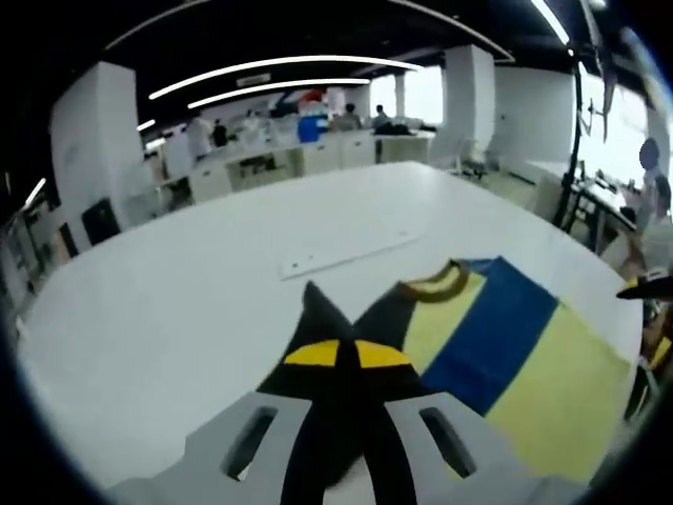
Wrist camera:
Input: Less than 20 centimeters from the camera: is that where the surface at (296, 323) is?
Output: no
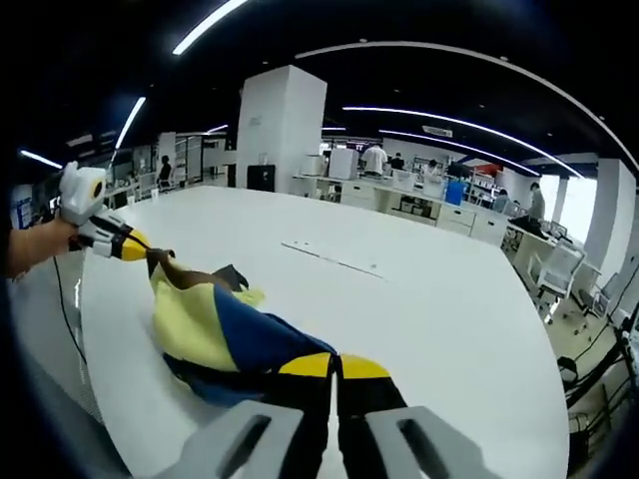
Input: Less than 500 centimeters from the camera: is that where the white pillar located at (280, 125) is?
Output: yes
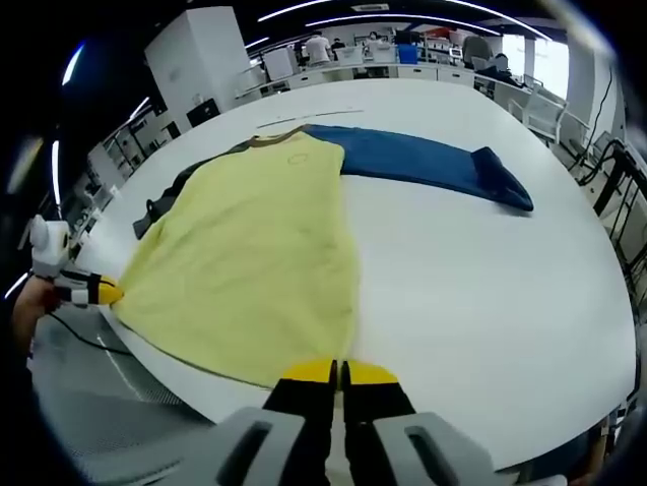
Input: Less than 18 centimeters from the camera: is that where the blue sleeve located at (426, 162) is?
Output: no
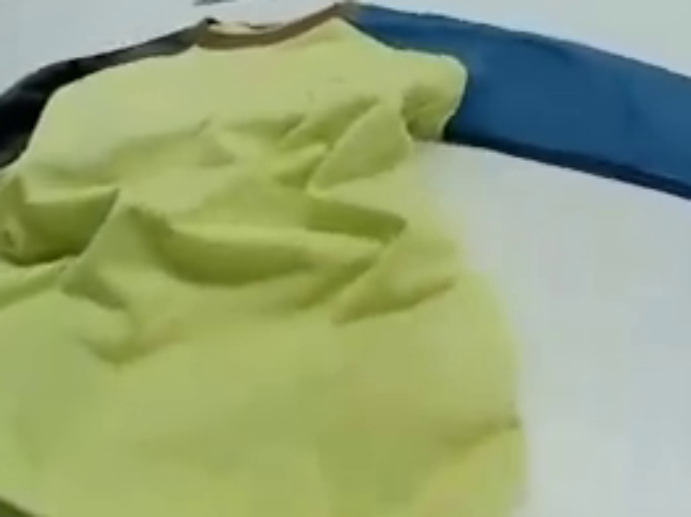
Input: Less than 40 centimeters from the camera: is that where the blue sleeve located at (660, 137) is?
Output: yes
